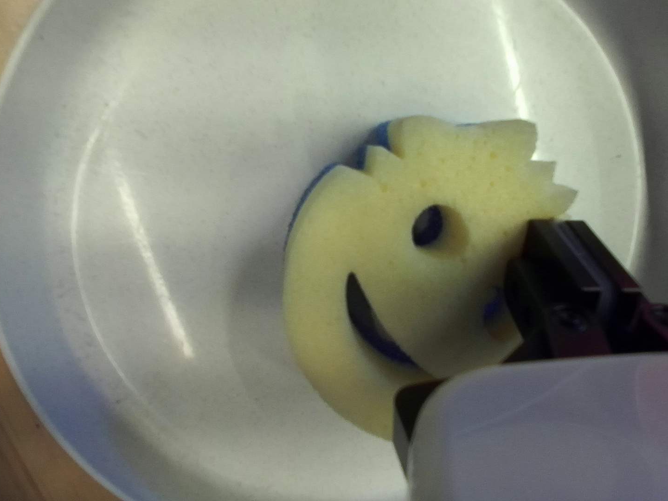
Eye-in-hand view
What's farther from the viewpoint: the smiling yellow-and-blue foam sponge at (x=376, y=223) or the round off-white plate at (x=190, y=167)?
Looking at the smiling yellow-and-blue foam sponge at (x=376, y=223) and the round off-white plate at (x=190, y=167), the one further back is the round off-white plate.
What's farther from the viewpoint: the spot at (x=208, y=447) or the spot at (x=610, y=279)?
Looking at the spot at (x=208, y=447) and the spot at (x=610, y=279), the one further back is the spot at (x=208, y=447).
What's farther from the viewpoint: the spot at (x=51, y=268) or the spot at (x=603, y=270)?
Looking at the spot at (x=51, y=268) and the spot at (x=603, y=270), the one further back is the spot at (x=51, y=268).
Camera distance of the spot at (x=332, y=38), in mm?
The depth of the spot at (x=332, y=38) is 167 millimetres.
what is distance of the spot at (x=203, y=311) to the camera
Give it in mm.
From the viewpoint of this photo, the spot at (x=203, y=311) is 180 millimetres away.
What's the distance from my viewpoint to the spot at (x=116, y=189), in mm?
The spot at (x=116, y=189) appears at a camera distance of 166 millimetres.
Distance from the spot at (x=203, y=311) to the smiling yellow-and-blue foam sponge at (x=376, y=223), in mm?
In the real scene, the smiling yellow-and-blue foam sponge at (x=376, y=223) and the spot at (x=203, y=311) are separated by 76 millimetres, point to point.
